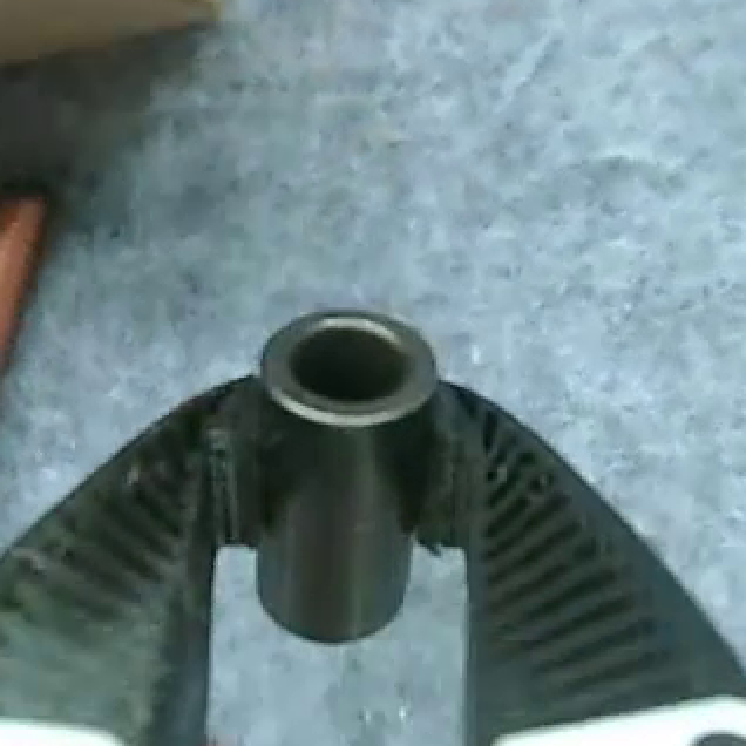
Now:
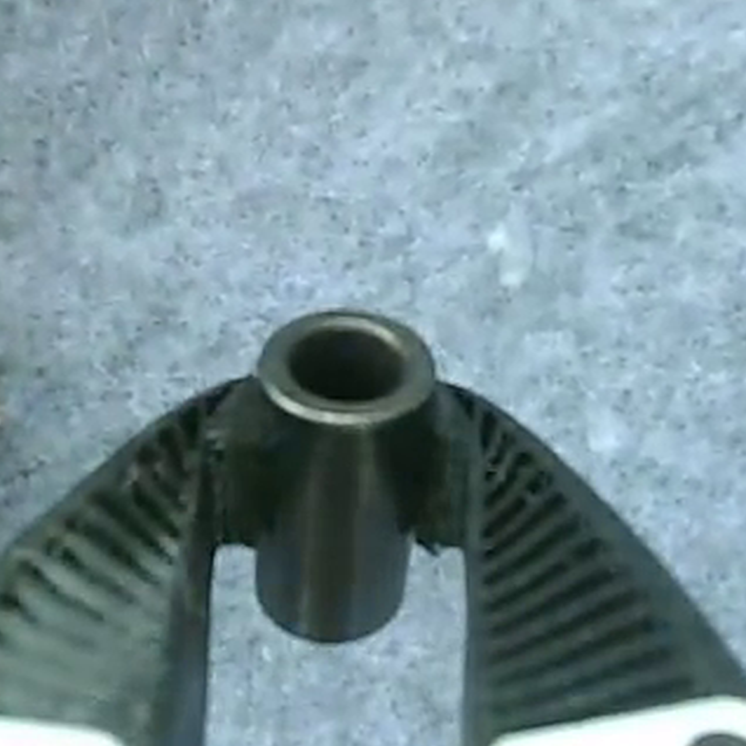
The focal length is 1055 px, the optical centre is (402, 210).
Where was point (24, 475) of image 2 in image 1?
[236, 89]
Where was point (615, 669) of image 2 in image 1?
on the gripper
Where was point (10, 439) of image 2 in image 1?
[231, 44]
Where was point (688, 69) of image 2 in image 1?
out of view
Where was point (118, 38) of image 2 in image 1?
out of view
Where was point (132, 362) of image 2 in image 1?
out of view
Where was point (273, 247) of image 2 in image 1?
out of view
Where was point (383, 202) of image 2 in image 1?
out of view
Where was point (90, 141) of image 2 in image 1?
out of view
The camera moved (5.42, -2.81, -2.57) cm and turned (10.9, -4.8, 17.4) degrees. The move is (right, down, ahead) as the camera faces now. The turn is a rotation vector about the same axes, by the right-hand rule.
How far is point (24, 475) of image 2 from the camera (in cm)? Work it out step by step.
Match in image 1: (236, 89)
Lens distortion: small
Without the rotation = (236, 89) rotated by (-10.9, 4.8, -17.4) degrees = (326, 329)
Parallax in x = 326 − 24 = 302 px
Pixels from centre = 326 − 402 = -76 px
Depth = (focal length × move right − pixels from centre × move ahead) / parallax = (1055 × 5.42 − (-76) × (-2.57)) / 302 = (5718.1 − 195.32) / 302 = 5522.78 / 302 = 18.3 cm
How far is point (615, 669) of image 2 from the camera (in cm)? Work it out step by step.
Match in image 1: it moves with the camera, so can't triangulate
Depth by eye ≈ 8.2 cm
